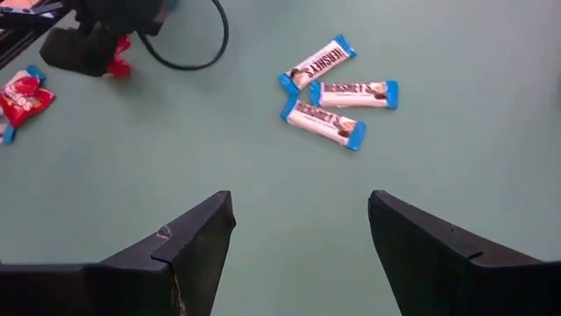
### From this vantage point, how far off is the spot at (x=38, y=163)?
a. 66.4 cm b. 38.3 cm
b.

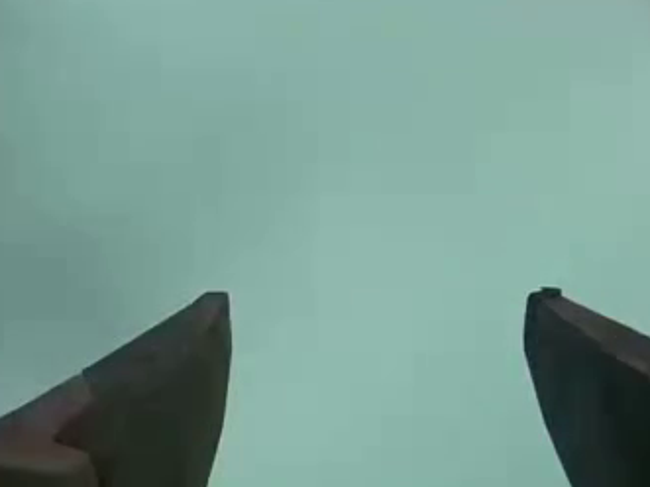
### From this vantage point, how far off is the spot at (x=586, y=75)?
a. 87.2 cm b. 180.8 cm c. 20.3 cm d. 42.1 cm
d.

